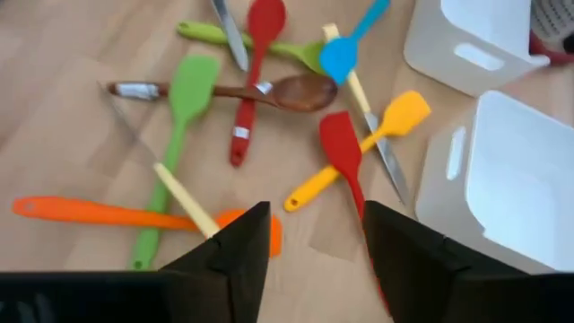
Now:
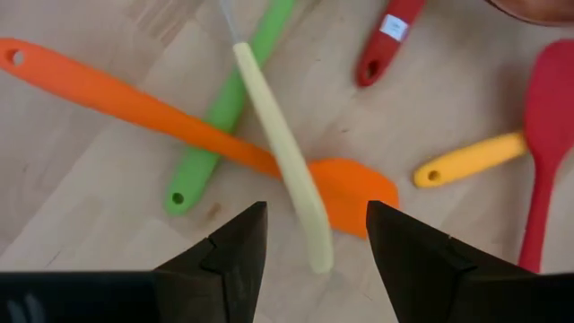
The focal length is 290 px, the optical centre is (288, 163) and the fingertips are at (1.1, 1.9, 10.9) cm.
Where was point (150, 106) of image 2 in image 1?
[112, 209]
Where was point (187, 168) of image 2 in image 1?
[142, 242]
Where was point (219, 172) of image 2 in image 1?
[162, 239]
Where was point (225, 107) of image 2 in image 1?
[157, 199]
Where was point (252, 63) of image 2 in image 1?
[166, 171]
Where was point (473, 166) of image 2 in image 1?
[315, 190]
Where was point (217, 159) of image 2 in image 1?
[158, 231]
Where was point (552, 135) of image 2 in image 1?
[345, 160]
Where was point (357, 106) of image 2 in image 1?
[237, 178]
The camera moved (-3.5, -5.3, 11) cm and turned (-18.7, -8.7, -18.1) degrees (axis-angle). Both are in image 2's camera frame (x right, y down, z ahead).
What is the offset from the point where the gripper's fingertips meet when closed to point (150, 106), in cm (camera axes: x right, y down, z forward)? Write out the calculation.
Same point in image 1: (112, 209)
Lens distortion: small
Without the rotation = (112, 209) rotated by (18.7, 8.7, 18.1) degrees = (172, 67)
Shift in y = 67 - 106 = -39 px
Pixels from centre = 67 - 163 = -96 px
Depth = (focal length · move down - pixels from centre · move ahead) / shift = (290 · (-5.3) - (-96) · 11) / (-39) = (-1537 - (-1056)) / (-39) = -481 / (-39) = 12.3 cm
Right of the camera = (x - centre x) · depth / focal length = (150 - 288) · 12.3 / 290 = -5.9 cm
Down from the camera = (y - centre y) · depth / focal length = (106 - 163) · 12.3 / 290 = -2.4 cm
From the fingertips = (right, down, depth) - fingertips = (-5.9, -2.4, 12.3) - (1.1, 1.9, 10.9) = (-7.0, -4.3, 1.4) cm
Between the fingers? no
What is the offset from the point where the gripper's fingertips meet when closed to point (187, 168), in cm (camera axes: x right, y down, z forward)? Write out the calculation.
Same point in image 1: (142, 242)
Lens distortion: small
Without the rotation = (142, 242) rotated by (18.7, 8.7, 18.1) degrees = (193, 106)
Shift in y = 106 - 168 = -62 px
Pixels from centre = 106 - 163 = -57 px
Depth = (focal length · move down - pixels from centre · move ahead) / shift = (290 · (-5.3) - (-57) · 11) / (-62) = (-1537 - (-627)) / (-62) = -910 / (-62) = 14.7 cm
Right of the camera = (x - centre x) · depth / focal length = (187 - 288) · 14.7 / 290 = -5.1 cm
Down from the camera = (y - centre y) · depth / focal length = (168 - 163) · 14.7 / 290 = 0.3 cm
From the fingertips = (right, down, depth) - fingertips = (-5.1, 0.3, 14.7) - (1.1, 1.9, 10.9) = (-6.2, -1.6, 3.8) cm
Between the fingers? no
